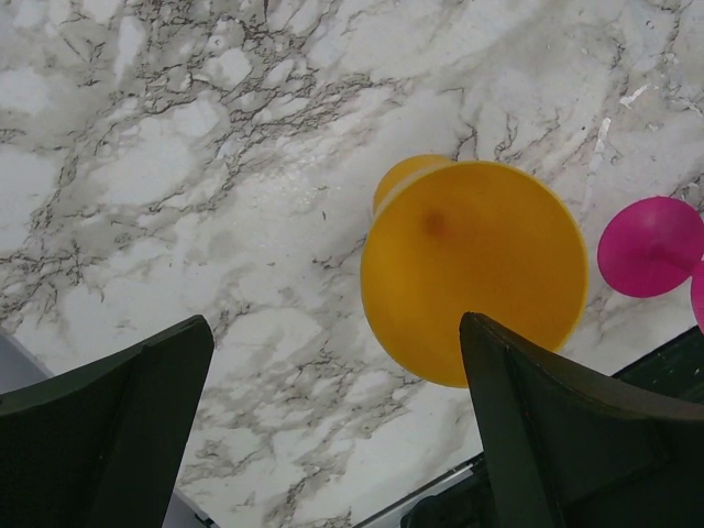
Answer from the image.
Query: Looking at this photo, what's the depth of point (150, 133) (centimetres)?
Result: 30.5 cm.
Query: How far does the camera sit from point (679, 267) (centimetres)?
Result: 31.2 cm.
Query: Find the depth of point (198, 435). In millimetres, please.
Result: 380 mm.
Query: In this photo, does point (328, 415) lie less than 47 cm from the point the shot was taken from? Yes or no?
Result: Yes.
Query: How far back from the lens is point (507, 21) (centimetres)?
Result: 27.2 cm.
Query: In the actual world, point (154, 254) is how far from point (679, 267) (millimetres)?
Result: 393 mm.
